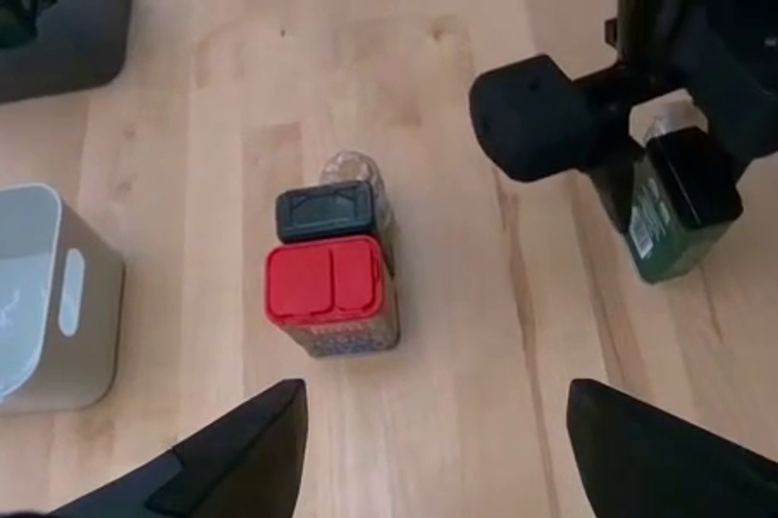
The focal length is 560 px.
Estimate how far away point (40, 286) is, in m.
0.423
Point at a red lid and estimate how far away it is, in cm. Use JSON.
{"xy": [322, 274], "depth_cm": 30.3}
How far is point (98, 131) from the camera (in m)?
0.465
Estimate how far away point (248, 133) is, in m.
0.441
